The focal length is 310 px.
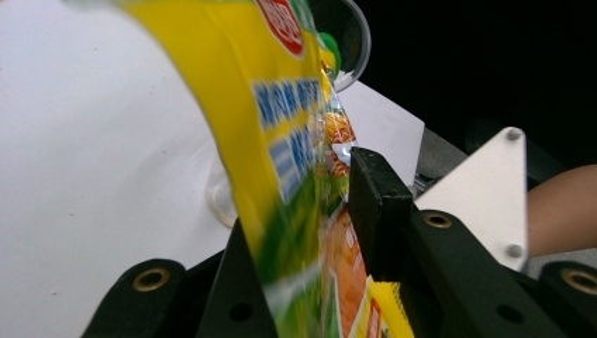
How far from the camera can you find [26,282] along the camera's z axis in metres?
0.204

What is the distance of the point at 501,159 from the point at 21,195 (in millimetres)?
319

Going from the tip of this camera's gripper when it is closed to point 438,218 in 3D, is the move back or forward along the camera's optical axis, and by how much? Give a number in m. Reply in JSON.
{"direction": "back", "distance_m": 0.037}

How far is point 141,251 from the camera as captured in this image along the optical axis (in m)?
0.241

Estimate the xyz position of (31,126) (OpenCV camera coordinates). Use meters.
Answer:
(-0.230, -0.037, 0.262)

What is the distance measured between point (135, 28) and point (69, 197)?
0.236m

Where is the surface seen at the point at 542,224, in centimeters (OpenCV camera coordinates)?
(24.2, 5.5, 30.1)

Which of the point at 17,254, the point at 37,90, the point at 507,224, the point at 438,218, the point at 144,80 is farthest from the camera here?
the point at 144,80

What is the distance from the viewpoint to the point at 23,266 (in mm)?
208

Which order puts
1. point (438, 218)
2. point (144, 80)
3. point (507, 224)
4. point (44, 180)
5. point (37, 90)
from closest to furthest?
point (438, 218)
point (507, 224)
point (44, 180)
point (37, 90)
point (144, 80)

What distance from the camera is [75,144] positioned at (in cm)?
26.7

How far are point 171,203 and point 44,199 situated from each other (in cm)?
9.2

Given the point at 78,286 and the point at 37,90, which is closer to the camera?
the point at 78,286

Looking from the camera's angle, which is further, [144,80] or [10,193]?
[144,80]

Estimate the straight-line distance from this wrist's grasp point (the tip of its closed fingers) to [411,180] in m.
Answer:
0.325

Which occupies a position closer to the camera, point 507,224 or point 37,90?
point 507,224

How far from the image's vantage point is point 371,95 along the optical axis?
1.560 feet

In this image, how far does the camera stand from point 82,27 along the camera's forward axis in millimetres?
342

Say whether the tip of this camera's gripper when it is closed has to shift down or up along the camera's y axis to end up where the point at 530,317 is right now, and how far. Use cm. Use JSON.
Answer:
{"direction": "down", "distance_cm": 2.1}

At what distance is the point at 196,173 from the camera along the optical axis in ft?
0.970

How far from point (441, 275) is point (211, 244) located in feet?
0.770

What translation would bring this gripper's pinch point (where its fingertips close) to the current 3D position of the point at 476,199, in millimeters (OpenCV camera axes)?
(71, 12, 27)

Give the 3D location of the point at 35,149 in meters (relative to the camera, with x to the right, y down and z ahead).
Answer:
(-0.219, -0.016, 0.253)

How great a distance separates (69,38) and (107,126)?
0.126m

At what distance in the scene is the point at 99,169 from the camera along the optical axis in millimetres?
263

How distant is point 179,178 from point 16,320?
14.4 centimetres

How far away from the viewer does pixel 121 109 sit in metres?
0.304
